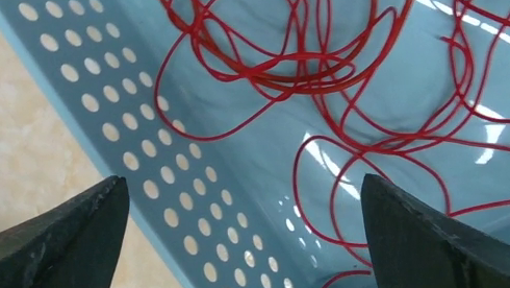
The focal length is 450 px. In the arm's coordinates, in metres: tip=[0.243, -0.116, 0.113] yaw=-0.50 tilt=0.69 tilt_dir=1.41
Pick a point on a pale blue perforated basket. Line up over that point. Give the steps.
Pale blue perforated basket: at (128, 76)
Spot straight below the gripper: (295, 120)
Error right in the image ≈ -0.077 m
Error up in the image ≈ 0.025 m
Image right, in the arm's axes = (cos(yaw), sin(yaw)) = (cos(-0.50), sin(-0.50)) = (0.878, -0.479)
Image up, in the arm's axes = (-sin(yaw), cos(yaw)) = (0.479, 0.878)
Move = error right * image right + error up * image up = -0.077 * (0.878, -0.479) + 0.025 * (0.479, 0.878) = (-0.056, 0.059) m
New position = tip + move = (0.243, -0.116) + (-0.056, 0.059) = (0.187, -0.057) m
Length of the move = sqrt((-0.056)^2 + 0.059^2) = 0.081 m
Lined up before the move (within 0.02 m)? 0.081 >= 0.02, so no
